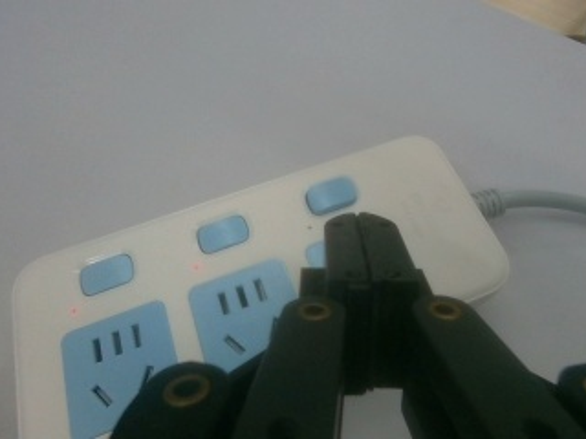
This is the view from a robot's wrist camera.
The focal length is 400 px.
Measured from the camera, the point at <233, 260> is 14 cm away.
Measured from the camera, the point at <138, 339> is 13 cm away.
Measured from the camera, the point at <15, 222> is 19 cm away.
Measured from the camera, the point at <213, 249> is 15 cm away.
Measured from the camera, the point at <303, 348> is 6 cm away.
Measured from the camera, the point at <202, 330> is 13 cm away.
